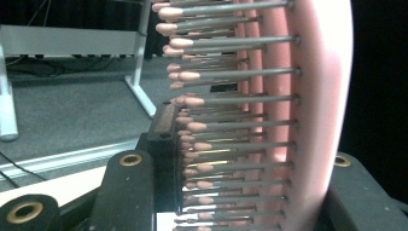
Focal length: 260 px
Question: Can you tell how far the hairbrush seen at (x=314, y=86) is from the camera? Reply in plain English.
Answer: 6 cm.

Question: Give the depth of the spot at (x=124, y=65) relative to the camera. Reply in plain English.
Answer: Close to 202 cm.

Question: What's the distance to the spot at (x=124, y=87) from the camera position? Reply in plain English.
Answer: 176 cm or so.

